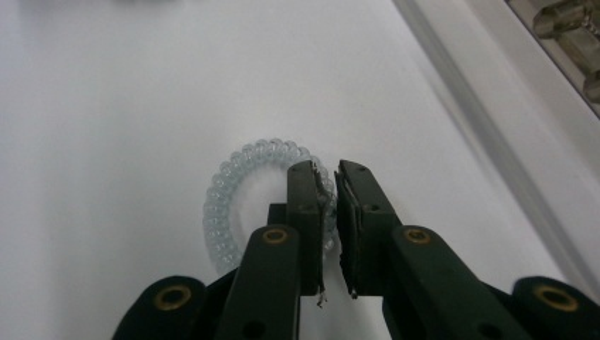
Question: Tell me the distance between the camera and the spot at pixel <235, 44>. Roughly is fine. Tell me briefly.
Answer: Estimated at 15cm.

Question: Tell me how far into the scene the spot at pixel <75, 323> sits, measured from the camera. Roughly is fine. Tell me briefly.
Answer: About 10cm from the camera.

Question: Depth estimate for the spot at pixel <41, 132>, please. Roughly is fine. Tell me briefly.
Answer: 13cm from the camera.

